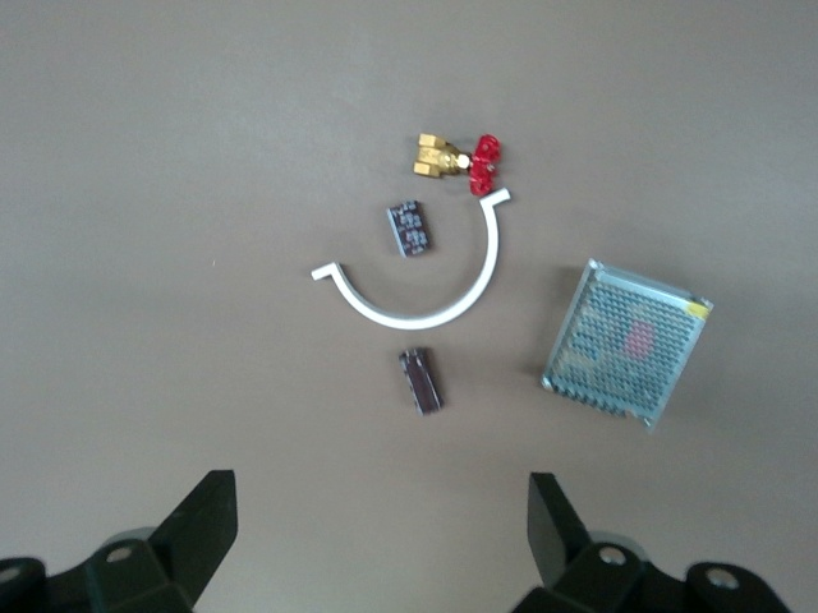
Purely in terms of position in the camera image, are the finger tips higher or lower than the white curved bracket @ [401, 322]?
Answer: Lower.
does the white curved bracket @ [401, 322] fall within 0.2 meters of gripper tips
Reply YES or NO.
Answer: NO.
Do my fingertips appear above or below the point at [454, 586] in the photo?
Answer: Above.
